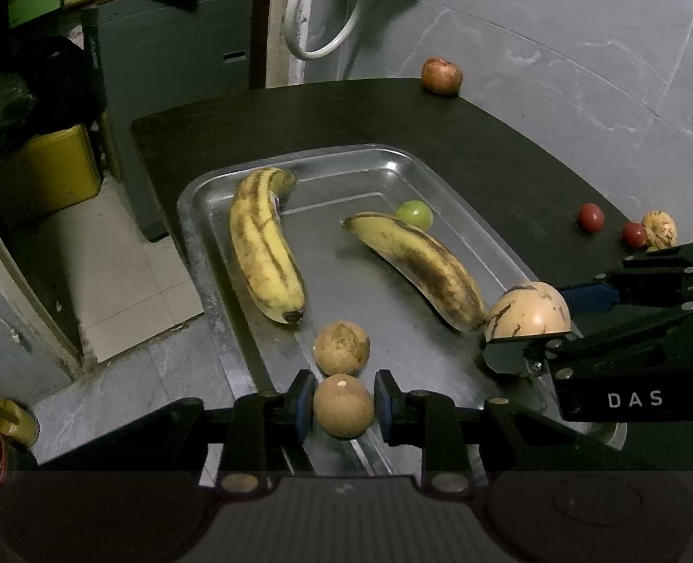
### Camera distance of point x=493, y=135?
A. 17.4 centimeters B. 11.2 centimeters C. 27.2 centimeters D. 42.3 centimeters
D

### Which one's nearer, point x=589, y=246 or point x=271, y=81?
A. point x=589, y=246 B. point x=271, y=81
A

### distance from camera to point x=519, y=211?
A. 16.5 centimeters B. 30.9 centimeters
B

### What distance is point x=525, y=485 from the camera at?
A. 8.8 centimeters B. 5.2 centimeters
B

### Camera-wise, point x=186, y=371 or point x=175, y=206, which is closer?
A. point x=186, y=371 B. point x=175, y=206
B

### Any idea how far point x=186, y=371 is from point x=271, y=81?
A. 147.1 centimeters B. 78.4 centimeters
B

